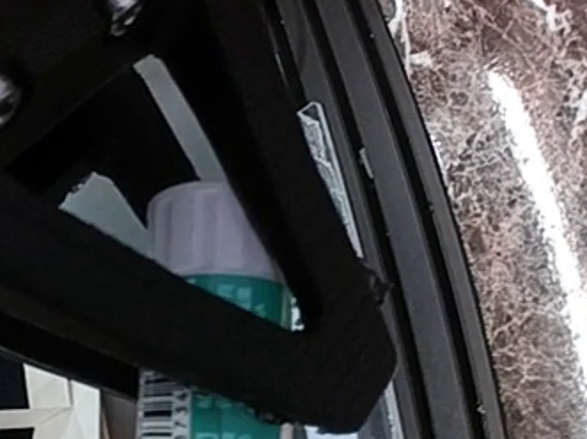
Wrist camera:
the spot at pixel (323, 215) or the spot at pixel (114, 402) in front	The spot at pixel (323, 215)
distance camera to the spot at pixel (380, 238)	32 centimeters
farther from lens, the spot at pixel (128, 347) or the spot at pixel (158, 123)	The spot at pixel (158, 123)
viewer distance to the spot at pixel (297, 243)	8 centimeters
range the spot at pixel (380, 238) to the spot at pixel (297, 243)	24 centimeters
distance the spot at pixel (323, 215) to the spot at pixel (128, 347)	3 centimeters
